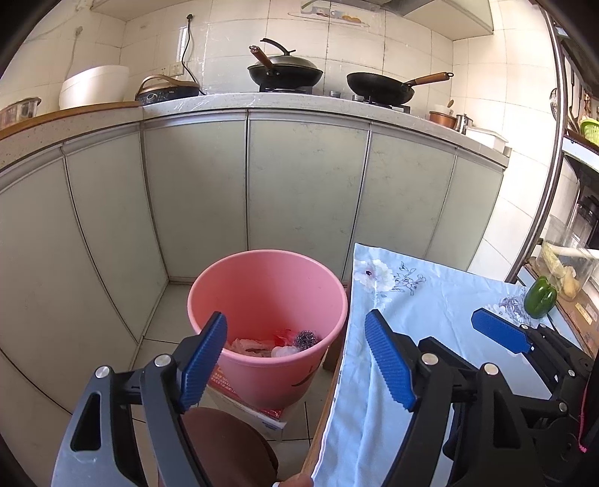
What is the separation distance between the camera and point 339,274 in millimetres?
982

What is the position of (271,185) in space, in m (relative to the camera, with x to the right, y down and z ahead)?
(-0.086, -0.230, 0.742)

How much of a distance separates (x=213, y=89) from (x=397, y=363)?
1390mm

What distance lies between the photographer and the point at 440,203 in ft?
2.682

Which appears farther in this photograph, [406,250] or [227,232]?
[406,250]

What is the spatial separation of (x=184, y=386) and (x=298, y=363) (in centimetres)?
20.1

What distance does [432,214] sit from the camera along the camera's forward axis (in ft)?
2.777

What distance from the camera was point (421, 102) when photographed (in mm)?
1036

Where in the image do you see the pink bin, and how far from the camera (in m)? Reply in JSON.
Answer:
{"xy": [240, 277], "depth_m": 0.399}

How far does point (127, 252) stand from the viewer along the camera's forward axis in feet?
1.938

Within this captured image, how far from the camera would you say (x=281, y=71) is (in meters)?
0.669

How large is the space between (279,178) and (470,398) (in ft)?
2.456

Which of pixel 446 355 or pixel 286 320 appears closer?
pixel 446 355

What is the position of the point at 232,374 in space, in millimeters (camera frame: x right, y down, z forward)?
(-92, 168, 284)

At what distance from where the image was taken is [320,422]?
0.614 ft

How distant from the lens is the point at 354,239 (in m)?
0.888

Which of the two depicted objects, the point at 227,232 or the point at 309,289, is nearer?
the point at 309,289

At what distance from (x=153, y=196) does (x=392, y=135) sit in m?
0.874
